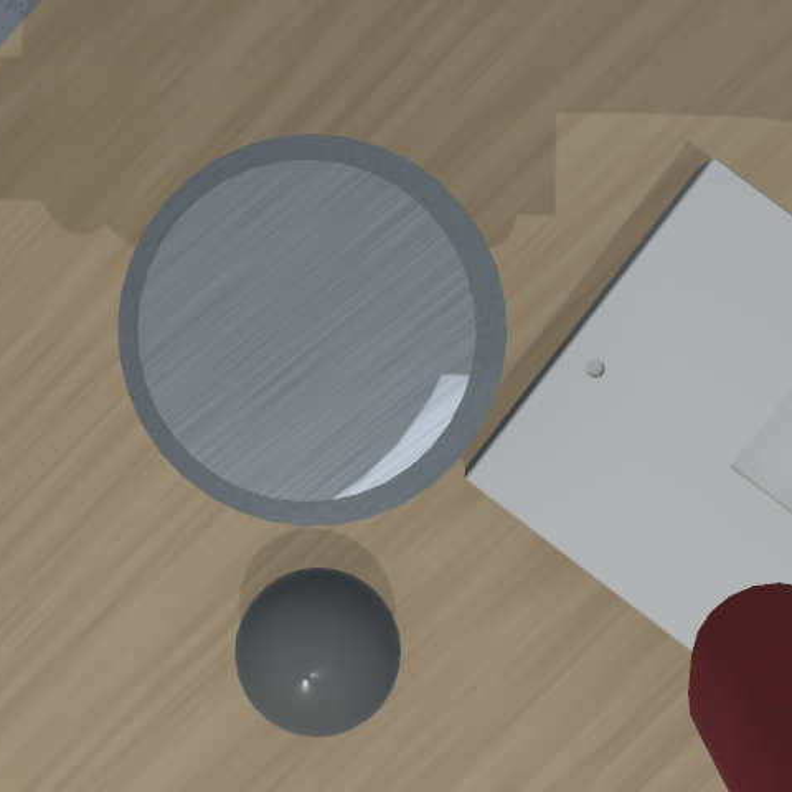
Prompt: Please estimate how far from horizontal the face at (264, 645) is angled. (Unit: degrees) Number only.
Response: 36

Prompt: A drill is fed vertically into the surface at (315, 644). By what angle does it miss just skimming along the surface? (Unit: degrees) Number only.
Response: 68

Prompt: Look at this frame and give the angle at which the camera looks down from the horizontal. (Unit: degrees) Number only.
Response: 85

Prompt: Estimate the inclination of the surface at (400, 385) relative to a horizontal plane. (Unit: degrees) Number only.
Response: 0

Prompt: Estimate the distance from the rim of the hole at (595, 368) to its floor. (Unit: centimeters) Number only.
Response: 0.3

